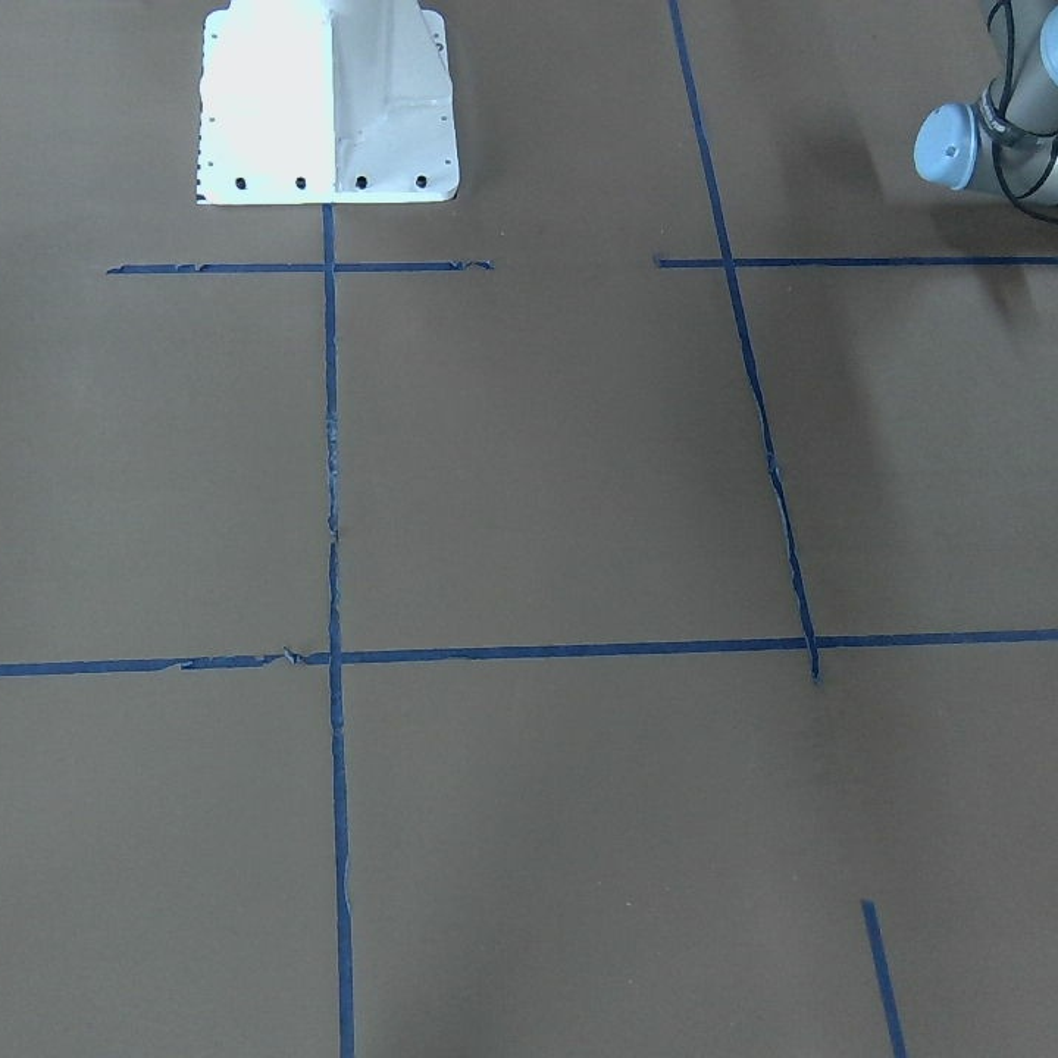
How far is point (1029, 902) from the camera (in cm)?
78.0
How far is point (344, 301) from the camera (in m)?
0.978
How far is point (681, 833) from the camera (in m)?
0.788
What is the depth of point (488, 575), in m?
0.874
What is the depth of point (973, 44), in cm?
116.2
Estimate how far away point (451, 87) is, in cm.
107.5
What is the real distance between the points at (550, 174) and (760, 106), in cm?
26.3
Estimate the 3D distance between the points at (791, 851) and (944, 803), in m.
0.137
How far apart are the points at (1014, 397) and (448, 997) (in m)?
0.760
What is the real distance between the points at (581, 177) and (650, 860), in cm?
68.6
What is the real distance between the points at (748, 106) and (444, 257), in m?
0.406
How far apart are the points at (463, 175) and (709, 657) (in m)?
0.547
